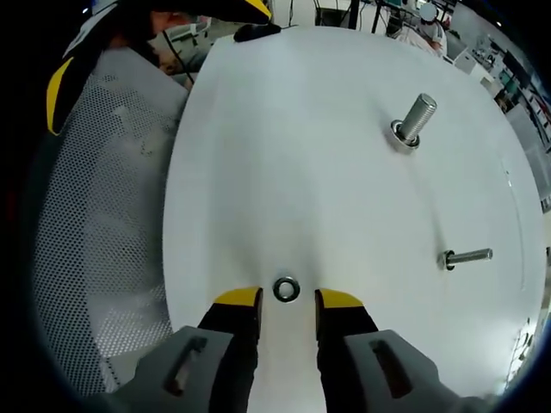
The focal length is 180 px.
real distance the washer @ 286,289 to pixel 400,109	0.237 m
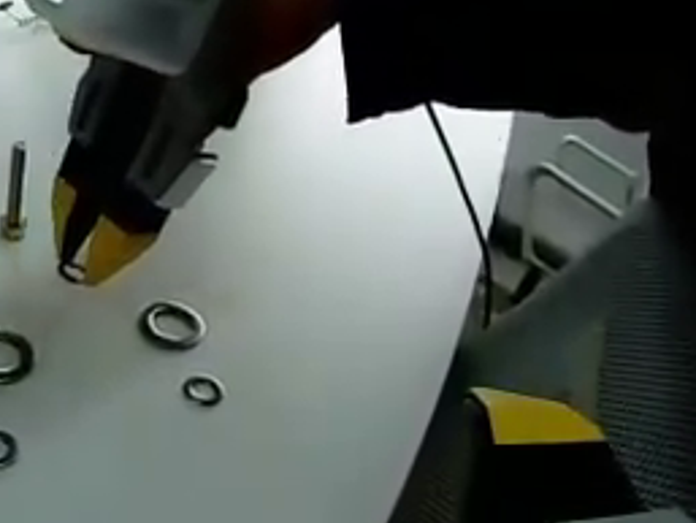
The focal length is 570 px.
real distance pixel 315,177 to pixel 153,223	0.288 m
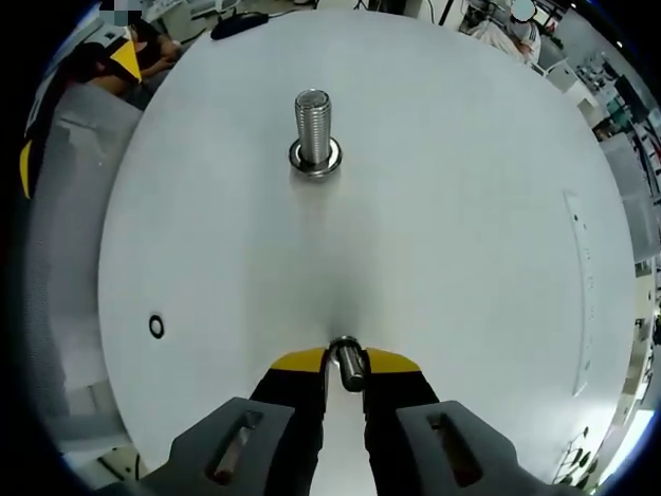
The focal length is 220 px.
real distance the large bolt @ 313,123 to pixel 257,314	0.117 m
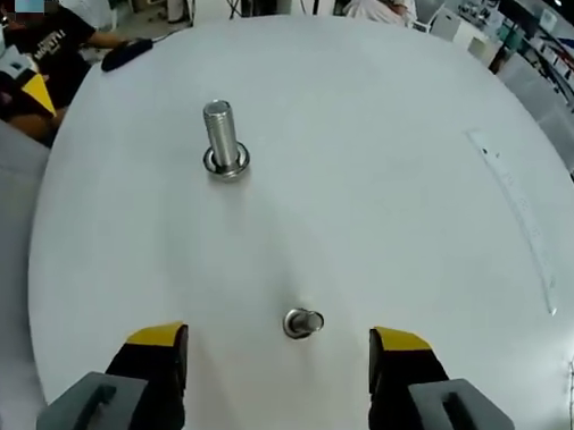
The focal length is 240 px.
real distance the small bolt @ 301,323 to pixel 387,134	0.200 m
